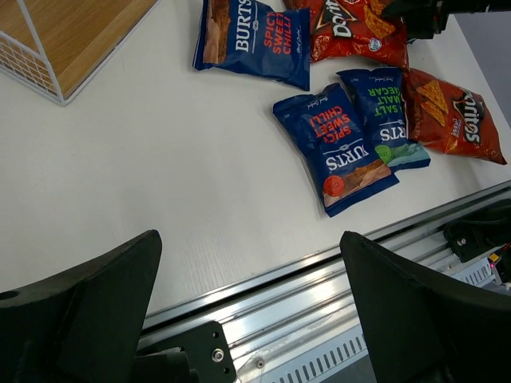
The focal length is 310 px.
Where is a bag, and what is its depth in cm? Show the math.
Position in the image: (245, 37)
Edges: (200, 31), (309, 50)
Apparent size = sqrt((309 - 200)**2 + (50 - 31)**2) = 111 px
Real size ~ 17.3 cm
Distance = focal length * real size / apparent size = 310 * 17.3 / 111 = 48.3 cm
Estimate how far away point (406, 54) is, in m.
0.558
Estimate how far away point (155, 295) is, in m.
0.351
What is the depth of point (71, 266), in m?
0.331
